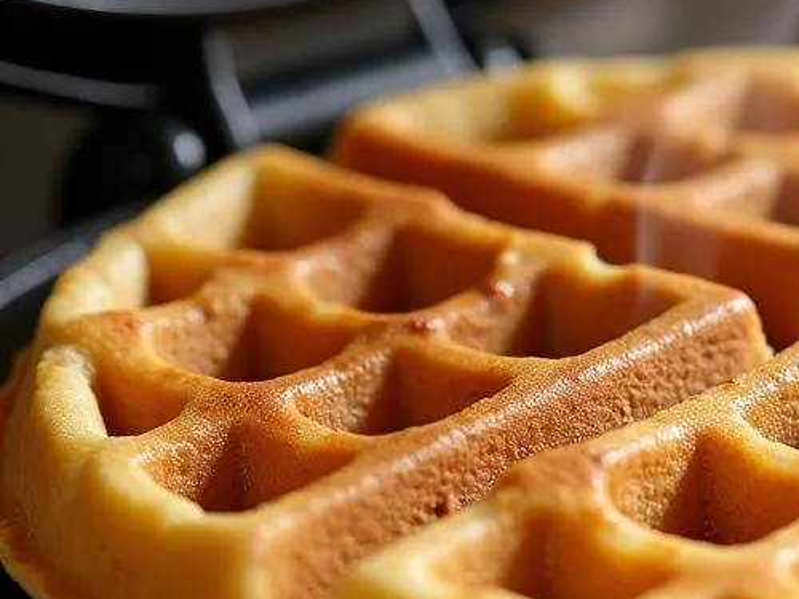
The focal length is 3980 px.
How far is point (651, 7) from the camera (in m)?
0.709
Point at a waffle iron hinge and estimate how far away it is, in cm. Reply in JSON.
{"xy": [256, 90], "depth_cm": 53.4}
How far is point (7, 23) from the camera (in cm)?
50.8
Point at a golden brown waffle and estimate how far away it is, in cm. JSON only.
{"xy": [772, 160], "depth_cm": 50.6}
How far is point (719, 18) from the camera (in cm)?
69.6
